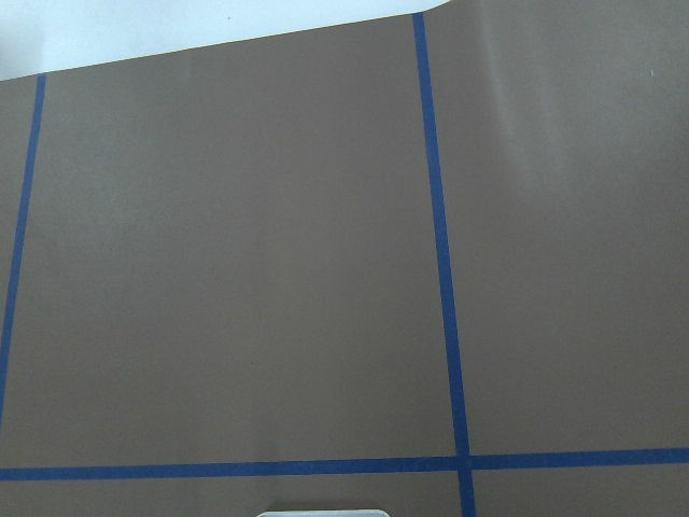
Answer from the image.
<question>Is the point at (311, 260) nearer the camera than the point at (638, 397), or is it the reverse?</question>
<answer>The point at (638, 397)</answer>
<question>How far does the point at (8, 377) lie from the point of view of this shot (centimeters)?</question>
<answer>45.1 cm</answer>
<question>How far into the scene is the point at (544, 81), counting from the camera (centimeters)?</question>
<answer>43.7 cm</answer>
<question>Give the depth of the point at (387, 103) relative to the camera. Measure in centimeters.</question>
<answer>45.8 cm</answer>
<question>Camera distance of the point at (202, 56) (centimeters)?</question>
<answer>50.7 cm</answer>
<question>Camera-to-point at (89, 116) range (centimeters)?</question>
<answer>51.1 cm</answer>
